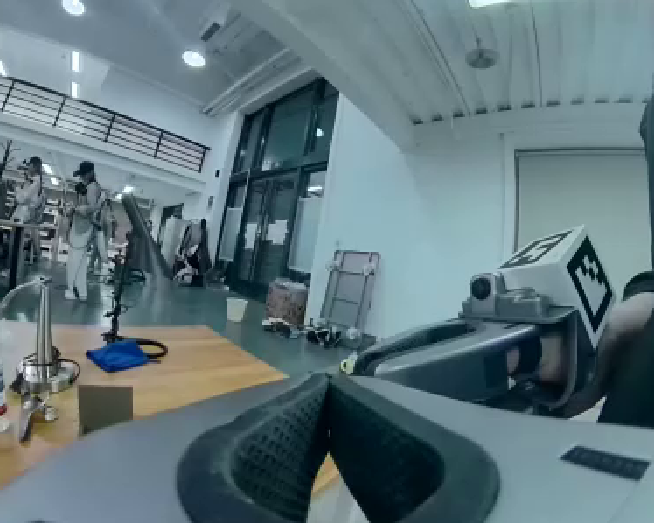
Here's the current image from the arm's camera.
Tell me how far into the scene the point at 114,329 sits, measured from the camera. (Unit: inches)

Depth: 29.4 inches.

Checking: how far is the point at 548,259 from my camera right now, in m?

0.147 metres from the camera.

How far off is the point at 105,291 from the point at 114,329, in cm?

Looks like 327.0 centimetres.

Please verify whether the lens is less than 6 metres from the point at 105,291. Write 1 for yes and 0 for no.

1

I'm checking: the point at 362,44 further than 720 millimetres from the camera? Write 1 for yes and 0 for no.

1

